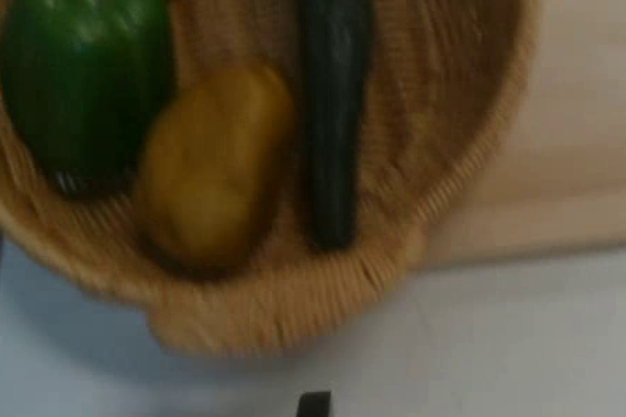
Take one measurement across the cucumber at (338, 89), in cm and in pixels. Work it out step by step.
Real size: about 2.8 cm
Edges: (305, 92), (364, 88)
Apparent size = sqrt((364 - 305)^2 + (92 - 88)^2) = 59 px
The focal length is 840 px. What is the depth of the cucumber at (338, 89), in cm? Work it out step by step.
Distance from the camera = focal length * real size / apparent size = 840 * 2.8 / 59 = 39.9 cm
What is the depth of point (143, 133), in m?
0.394
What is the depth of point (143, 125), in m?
0.391
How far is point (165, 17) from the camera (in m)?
0.379
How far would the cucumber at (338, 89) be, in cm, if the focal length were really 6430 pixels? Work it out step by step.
Distance from the camera = focal length * real size / apparent size = 6430 * 2.8 / 59 = 305.2 cm
